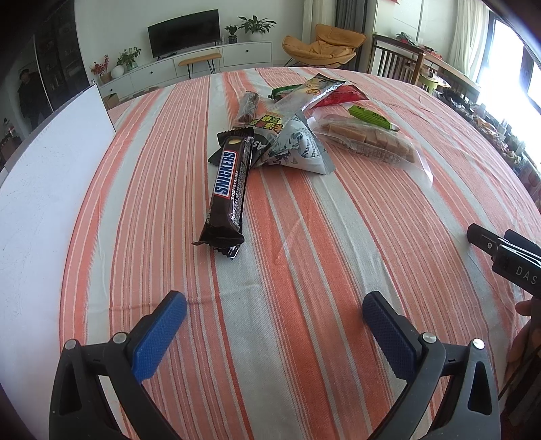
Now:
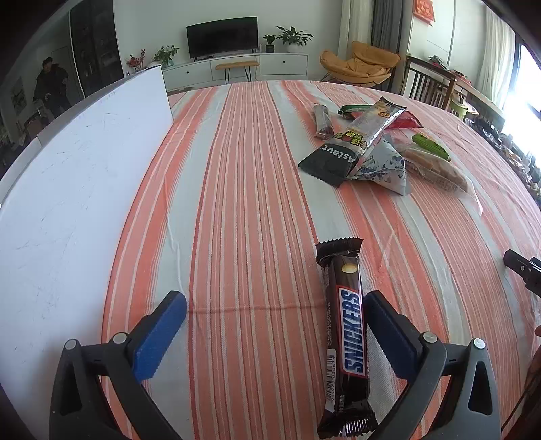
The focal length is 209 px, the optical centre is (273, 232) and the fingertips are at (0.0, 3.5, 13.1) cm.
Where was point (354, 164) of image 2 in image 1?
[264, 150]
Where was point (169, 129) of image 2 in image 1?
[111, 142]
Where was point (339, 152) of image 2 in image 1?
[250, 140]
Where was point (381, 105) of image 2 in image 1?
[313, 82]
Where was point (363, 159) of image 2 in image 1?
[273, 143]
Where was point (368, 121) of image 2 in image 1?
[292, 101]
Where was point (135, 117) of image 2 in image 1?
[71, 142]
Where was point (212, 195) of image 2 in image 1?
[131, 204]
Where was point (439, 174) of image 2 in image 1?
[376, 146]
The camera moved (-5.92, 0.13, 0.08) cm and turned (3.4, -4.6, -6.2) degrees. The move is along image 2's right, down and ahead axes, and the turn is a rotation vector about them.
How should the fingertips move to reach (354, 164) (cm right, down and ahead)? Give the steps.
Same point in image 1: (264, 150)
Lens distortion: too large to triangulate
Depth ≈ 16.7 cm
Right of the camera ≈ 7.1 cm
Down from the camera ≈ -6.0 cm
Offset = (right, down, depth) - fingertips = (7.1, -6.0, 16.7) - (0.0, 3.5, 13.1) = (7.1, -9.5, 3.6) cm
Between the fingers? no
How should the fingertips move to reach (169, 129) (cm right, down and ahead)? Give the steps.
Same point in image 1: (111, 142)
Lens distortion: too large to triangulate
Depth ≈ 24.4 cm
Right of the camera ≈ -14.8 cm
Down from the camera ≈ -14.7 cm
Offset = (right, down, depth) - fingertips = (-14.8, -14.7, 24.4) - (0.0, 3.5, 13.1) = (-14.8, -18.2, 11.3) cm
Between the fingers? no
